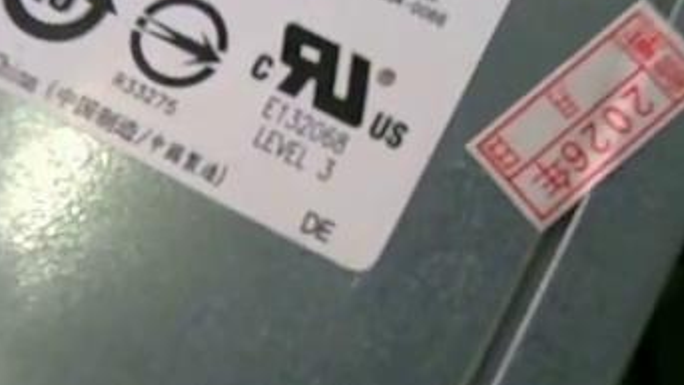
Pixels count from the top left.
From the camera, how far is the red-and-white sticker at 571,132? I need it in centimeters.
4.8 centimetres

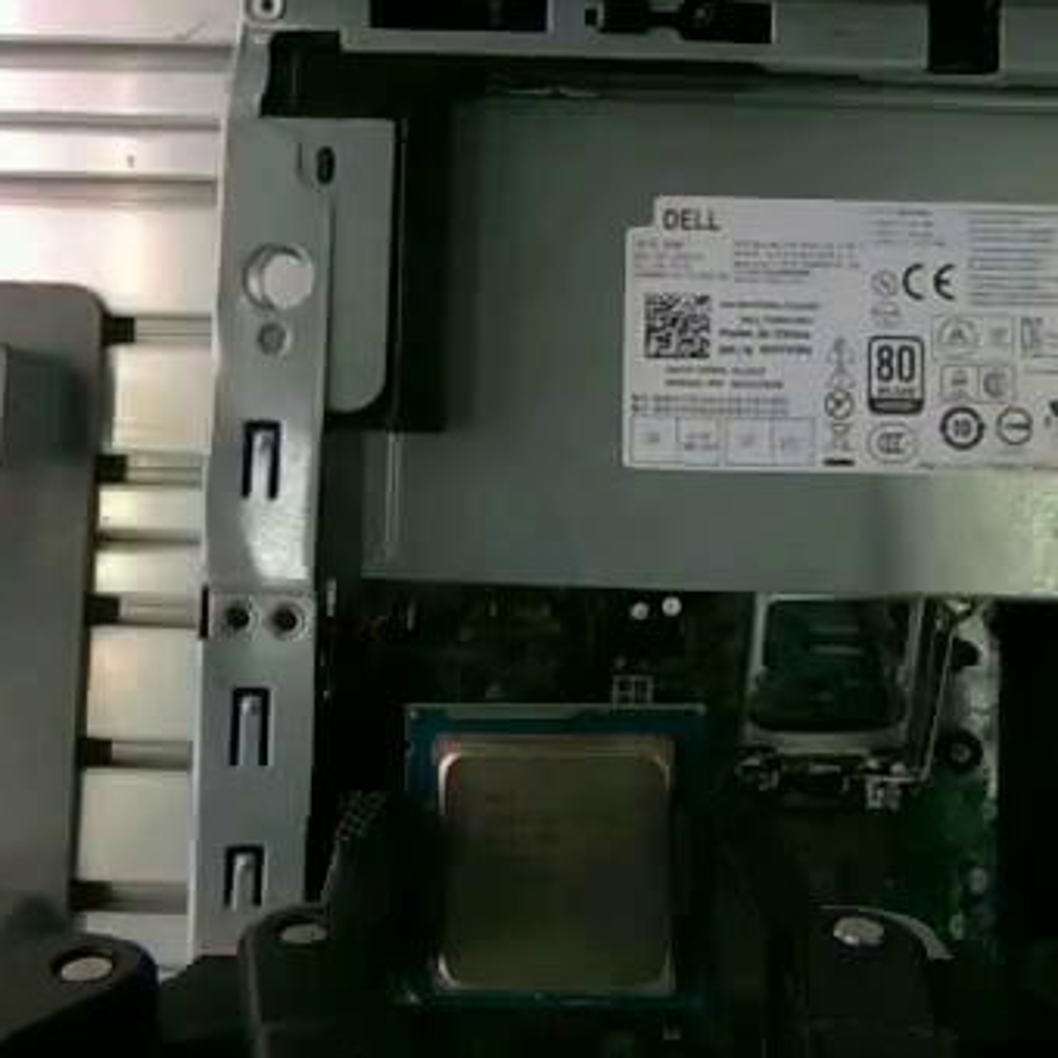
From the camera, how far is the small square silver-topped cpu at 552,816? I need it in centimeters.
15.2 centimetres

